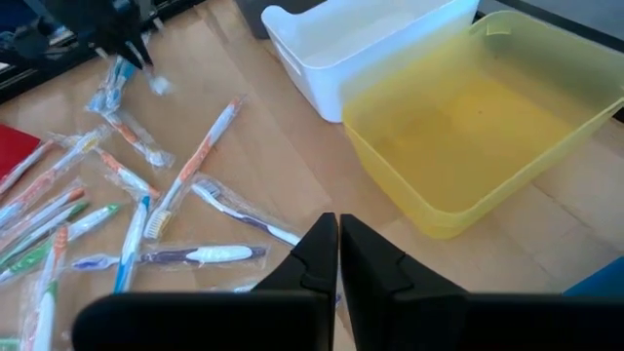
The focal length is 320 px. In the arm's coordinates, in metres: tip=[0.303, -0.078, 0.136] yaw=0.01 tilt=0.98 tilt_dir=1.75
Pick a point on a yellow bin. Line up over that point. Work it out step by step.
Yellow bin: at (487, 127)
Where the gripper would land: (375, 312)
Error right in the picture ≈ 0.122 m
Error up in the picture ≈ 0.155 m
Picture right, in the arm's axes = (cos(yaw), sin(yaw)) = (cos(0.01), sin(0.01)) = (1.000, 0.010)
Picture up, in the arm's axes = (-sin(yaw), cos(yaw)) = (-0.010, 1.000)
Move = error right × picture right + error up × picture up = 0.122 × (1.000, 0.010) + 0.155 × (-0.010, 1.000) = (0.120, 0.156) m
New position = tip + move = (0.303, -0.078) + (0.120, 0.156) = (0.423, 0.078) m
Distance to move = √(0.120² + 0.156²) = 0.197 m
Already lined up (within 0.02 m)? 0.197 ≥ 0.02, so no
